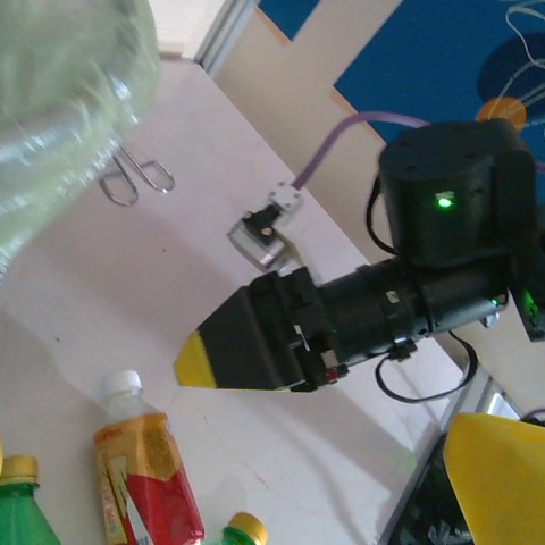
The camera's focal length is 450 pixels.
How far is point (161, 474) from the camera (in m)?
0.30
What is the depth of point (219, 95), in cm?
79.9
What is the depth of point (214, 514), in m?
0.36
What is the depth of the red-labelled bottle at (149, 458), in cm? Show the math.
Physical span ≈ 5.7 cm
Opposite edges: (98, 466), (180, 454)
Span in pixels = sqrt((180 - 98)^2 + (466 - 454)^2) = 83 px
Distance = focal length * physical span / span in pixels = 450 * 5.7 / 83 = 30.9 cm
